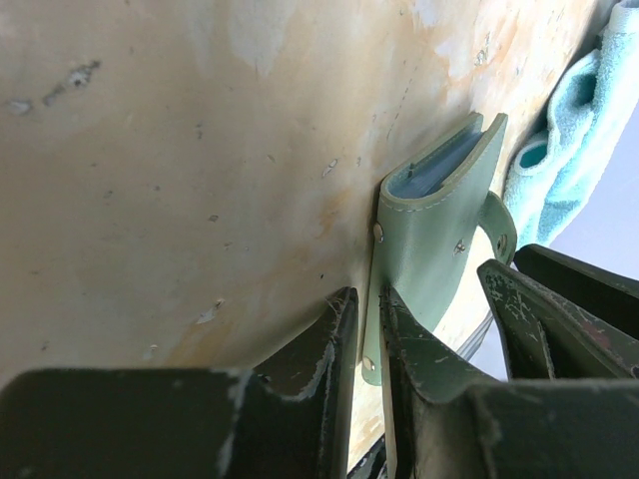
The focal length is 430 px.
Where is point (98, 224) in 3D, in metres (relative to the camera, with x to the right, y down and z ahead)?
(-0.032, -0.002, 0.065)

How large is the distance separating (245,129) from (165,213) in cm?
2.0

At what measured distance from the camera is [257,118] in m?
0.080

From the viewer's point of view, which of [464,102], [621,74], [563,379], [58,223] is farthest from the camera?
[621,74]

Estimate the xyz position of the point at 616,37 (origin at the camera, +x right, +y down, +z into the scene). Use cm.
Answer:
(19.9, -13.6, 26.7)

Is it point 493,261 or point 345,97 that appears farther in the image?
point 493,261

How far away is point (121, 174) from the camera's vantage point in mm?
64

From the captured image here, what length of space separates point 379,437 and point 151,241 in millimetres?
317

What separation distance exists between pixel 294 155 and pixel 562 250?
2.073 feet

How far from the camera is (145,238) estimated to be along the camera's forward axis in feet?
0.238

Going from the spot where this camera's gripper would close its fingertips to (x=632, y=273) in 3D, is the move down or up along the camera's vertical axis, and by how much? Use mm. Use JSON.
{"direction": "down", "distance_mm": 29}

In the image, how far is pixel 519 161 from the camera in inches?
10.40

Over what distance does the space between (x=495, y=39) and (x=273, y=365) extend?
0.143 metres

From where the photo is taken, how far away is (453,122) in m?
0.159

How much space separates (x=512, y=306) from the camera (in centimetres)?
15.9

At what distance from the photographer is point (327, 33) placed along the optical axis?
0.276 feet

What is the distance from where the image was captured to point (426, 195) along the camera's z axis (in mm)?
135

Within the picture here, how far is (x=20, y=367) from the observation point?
0.066 meters

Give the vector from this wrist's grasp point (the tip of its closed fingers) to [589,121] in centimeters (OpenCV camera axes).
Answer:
(18.4, -10.7, 15.1)

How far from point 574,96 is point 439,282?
22.0 cm

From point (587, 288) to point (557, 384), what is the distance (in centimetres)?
15.3

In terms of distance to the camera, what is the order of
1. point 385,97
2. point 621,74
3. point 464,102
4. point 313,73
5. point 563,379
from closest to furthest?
point 313,73 → point 385,97 → point 563,379 → point 464,102 → point 621,74

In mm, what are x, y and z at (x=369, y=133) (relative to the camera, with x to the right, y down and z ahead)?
(14, -28, 114)

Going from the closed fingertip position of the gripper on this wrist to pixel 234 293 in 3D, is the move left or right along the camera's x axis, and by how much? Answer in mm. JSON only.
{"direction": "left", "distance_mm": 34}

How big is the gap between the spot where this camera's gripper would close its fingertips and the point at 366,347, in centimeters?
4.2

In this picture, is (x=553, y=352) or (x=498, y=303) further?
(x=498, y=303)

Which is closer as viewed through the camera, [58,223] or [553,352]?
[58,223]
